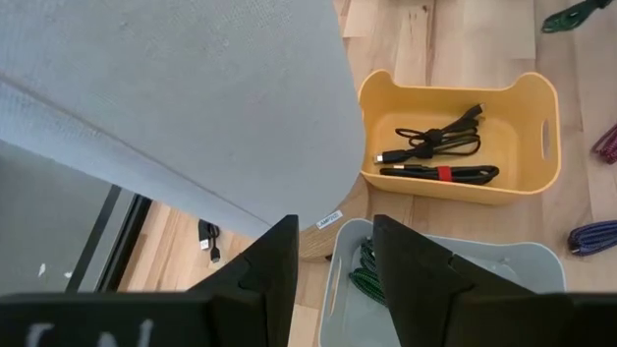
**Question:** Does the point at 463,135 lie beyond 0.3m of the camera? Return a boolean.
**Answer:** True

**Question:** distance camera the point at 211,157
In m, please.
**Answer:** About 0.124m.

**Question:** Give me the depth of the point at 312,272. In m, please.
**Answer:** About 0.394m.

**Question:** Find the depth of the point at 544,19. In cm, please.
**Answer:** About 45.5cm.

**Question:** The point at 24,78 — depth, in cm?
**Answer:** About 7.1cm.

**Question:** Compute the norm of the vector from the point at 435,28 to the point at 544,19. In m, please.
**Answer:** About 0.148m.

